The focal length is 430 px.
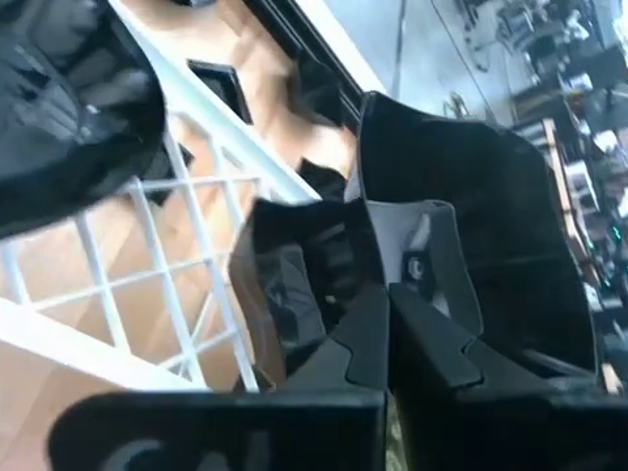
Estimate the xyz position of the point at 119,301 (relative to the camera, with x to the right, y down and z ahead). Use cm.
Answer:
(-13.8, 4.7, 31.0)

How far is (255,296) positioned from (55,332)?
2.59 inches

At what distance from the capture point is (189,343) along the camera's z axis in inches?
6.98

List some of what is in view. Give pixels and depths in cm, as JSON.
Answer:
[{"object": "square black dish", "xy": [476, 224], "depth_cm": 15.8}]

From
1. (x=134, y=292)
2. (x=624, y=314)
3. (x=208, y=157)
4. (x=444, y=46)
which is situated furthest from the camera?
(x=444, y=46)

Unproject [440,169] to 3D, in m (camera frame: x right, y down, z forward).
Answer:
(0.049, -0.026, 0.163)

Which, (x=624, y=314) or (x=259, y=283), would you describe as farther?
(x=624, y=314)

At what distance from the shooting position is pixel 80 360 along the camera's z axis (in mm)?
146

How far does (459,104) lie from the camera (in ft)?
14.28

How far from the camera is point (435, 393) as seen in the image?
0.06 metres

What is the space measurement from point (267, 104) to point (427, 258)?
400 millimetres

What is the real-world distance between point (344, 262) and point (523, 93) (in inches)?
189.38

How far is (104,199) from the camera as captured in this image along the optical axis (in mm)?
141

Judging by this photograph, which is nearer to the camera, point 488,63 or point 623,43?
point 623,43

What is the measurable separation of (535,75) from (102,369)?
15.874 ft

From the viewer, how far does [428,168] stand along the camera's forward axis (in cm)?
16.3

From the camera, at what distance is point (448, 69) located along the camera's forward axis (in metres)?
4.39

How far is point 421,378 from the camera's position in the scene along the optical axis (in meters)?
0.07
